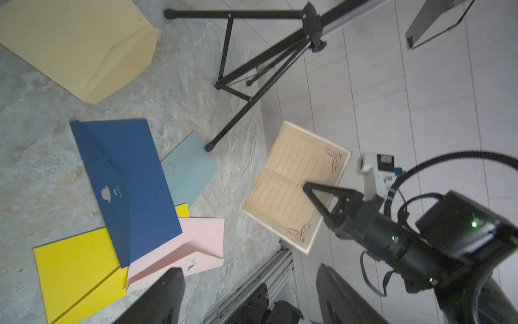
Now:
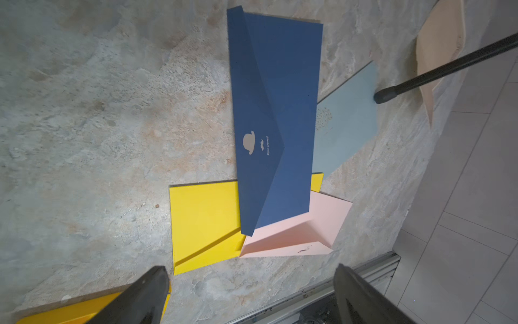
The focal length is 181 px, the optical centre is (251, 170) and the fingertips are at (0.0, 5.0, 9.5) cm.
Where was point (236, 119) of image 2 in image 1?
[92, 182]
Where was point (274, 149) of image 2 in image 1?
[124, 192]
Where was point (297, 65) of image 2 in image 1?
[135, 142]
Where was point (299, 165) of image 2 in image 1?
[161, 201]
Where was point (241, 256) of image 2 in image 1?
[127, 291]
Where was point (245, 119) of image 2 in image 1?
[100, 180]
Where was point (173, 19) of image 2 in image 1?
[23, 133]
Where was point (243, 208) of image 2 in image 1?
[117, 246]
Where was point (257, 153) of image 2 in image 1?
[114, 199]
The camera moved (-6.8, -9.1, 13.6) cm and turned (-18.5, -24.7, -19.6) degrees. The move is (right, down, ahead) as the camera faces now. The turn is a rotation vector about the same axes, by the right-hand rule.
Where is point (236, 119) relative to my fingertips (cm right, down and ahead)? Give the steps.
In image 1: (92, 182)
Lens distortion: small
Corrected for the turn = (92, 182) rotated by (18.5, 24.7, 19.6) degrees = (204, 92)
Parallax in x = 204 - 236 = -32 px
Pixels from centre = 204 - 251 = -47 px
Depth = (focal length * move right - pixels from centre * move ahead) / parallax = (181 * (-6.8) - (-47) * 13.6) / (-32) = (-1230.8 - (-639.2)) / (-32) = -591.6 / (-32) = 18.5 cm
Right of the camera ~ -1.5 cm
Down from the camera ~ -4.9 cm
Offset = (right, down, depth) - fingertips = (-1.5, -4.9, 18.5) - (0.0, 5.0, 9.5) = (-1.5, -9.9, 9.0) cm
Would the fingertips close on that exact spot? no
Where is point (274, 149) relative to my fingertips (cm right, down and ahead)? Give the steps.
In image 1: (124, 192)
Lens distortion: small
Corrected for the turn = (124, 192) rotated by (18.5, 24.7, 19.6) degrees = (224, 108)
Parallax in x = 224 - 274 = -50 px
Pixels from centre = 224 - 251 = -27 px
Depth = (focal length * move right - pixels from centre * move ahead) / parallax = (181 * (-6.8) - (-27) * 13.6) / (-50) = (-1230.8 - (-367.2)) / (-50) = -863.6 / (-50) = 17.3 cm
Right of the camera ~ 2.2 cm
Down from the camera ~ -1.8 cm
Offset = (right, down, depth) - fingertips = (2.2, -1.8, 17.3) - (0.0, 5.0, 9.5) = (2.2, -6.8, 7.8) cm
Would the fingertips close on that exact spot? no
